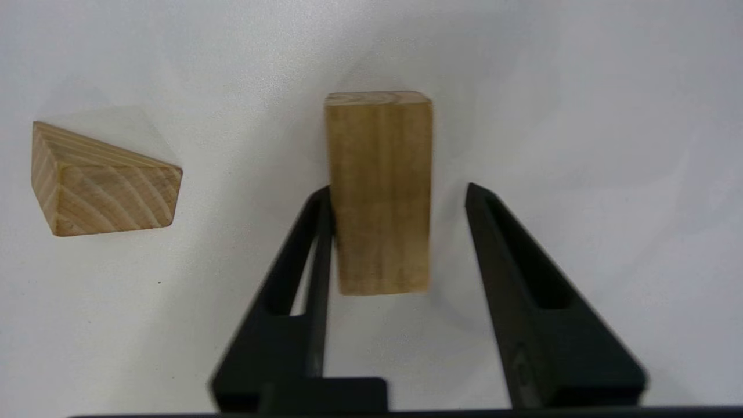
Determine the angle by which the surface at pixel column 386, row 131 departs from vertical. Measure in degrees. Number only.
89
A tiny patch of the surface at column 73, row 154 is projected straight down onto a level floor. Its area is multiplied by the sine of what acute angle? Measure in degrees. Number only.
0
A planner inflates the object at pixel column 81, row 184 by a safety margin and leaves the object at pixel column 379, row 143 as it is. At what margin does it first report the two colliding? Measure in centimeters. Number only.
5.3
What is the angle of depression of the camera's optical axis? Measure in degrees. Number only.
67
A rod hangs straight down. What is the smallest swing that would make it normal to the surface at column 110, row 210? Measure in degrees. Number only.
46
